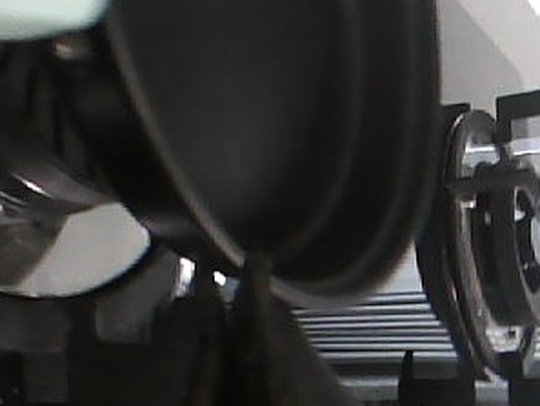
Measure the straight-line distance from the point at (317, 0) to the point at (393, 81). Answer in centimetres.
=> 3.4 centimetres
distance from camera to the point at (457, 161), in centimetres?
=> 55.9 centimetres
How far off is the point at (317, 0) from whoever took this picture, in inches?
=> 10.7 inches
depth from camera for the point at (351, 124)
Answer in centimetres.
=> 26.6 centimetres
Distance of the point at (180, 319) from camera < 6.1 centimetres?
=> no
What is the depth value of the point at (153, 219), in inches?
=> 6.6 inches
